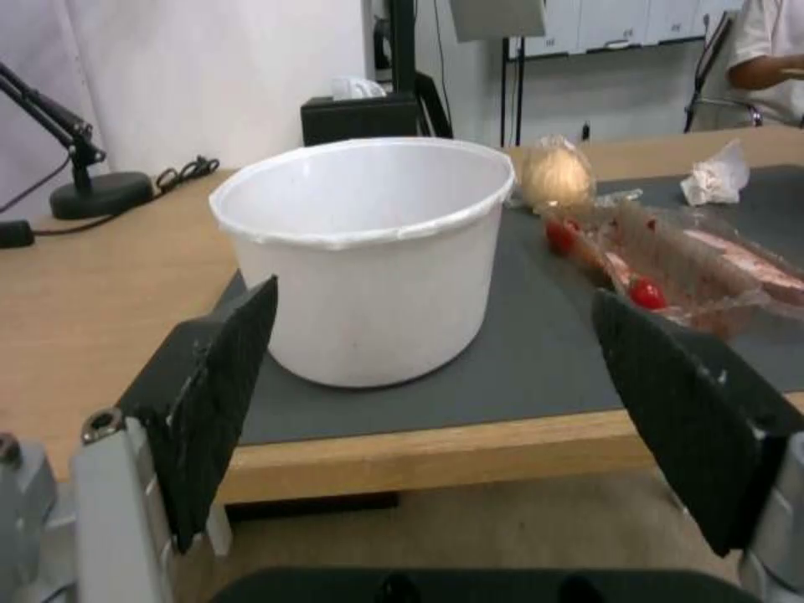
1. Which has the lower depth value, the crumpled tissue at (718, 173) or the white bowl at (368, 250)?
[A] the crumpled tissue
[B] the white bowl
B
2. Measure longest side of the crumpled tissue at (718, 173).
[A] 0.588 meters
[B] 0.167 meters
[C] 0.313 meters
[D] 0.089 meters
D
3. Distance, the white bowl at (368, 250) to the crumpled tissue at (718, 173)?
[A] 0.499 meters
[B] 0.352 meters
A
